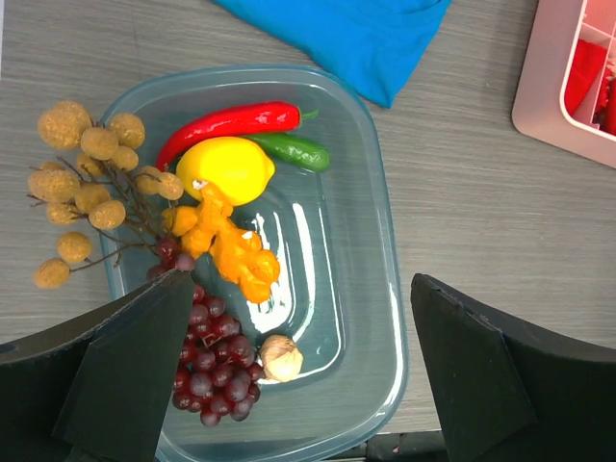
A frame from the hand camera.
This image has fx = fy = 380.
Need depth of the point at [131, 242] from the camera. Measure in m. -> 0.328 meters
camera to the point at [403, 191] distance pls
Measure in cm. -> 44.5 centimeters
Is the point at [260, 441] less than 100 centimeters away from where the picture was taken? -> yes
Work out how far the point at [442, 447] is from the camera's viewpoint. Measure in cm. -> 48.9 centimeters
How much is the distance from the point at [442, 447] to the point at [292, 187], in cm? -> 39.0 centimeters
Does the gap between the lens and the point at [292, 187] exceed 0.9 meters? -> no
